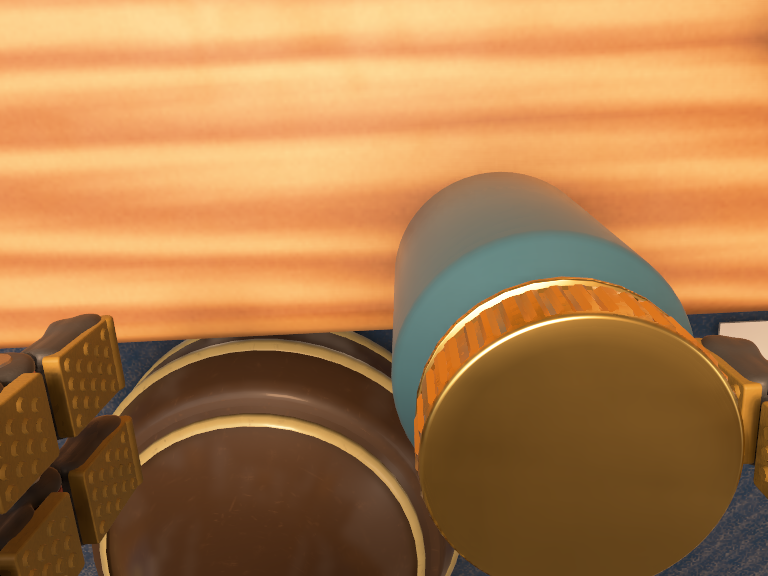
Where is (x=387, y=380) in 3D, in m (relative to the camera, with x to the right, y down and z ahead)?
(0.005, 0.125, 0.940)

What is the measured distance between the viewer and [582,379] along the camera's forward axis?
11.8 cm

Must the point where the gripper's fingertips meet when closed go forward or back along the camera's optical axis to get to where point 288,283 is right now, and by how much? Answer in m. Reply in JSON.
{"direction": "forward", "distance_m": 0.075}

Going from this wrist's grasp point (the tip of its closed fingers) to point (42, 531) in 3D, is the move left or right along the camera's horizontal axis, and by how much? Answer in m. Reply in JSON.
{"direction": "left", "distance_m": 0.068}

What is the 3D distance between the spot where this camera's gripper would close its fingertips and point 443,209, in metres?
0.057

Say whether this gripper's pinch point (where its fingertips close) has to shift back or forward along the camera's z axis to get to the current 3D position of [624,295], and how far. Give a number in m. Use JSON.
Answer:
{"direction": "back", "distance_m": 0.041}

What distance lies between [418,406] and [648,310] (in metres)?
0.045

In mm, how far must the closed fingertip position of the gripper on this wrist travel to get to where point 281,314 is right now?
90

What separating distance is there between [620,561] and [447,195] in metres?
0.117

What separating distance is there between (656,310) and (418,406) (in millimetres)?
46

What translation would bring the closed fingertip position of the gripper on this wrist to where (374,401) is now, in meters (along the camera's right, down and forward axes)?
(-0.017, 0.125, 0.744)

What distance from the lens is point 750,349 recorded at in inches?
5.95

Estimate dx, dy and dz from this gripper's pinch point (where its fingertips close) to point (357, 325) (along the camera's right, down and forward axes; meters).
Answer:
(-0.014, -0.010, 0.082)

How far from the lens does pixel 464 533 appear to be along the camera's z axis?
128 millimetres

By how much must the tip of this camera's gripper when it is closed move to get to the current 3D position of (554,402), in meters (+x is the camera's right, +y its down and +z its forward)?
(0.025, -0.004, -0.048)

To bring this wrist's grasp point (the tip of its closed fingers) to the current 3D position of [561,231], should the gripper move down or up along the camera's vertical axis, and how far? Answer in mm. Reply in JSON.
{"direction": "up", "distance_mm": 35}

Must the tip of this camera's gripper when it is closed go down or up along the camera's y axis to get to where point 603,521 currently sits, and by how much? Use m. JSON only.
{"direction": "down", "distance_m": 0.019}

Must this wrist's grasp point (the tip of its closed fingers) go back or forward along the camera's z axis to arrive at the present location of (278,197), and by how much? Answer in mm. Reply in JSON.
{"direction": "forward", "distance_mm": 66}

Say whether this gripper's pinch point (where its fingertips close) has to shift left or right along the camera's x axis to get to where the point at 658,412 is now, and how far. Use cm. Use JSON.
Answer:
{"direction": "right", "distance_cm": 4.2}

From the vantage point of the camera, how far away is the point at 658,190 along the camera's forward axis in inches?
9.02
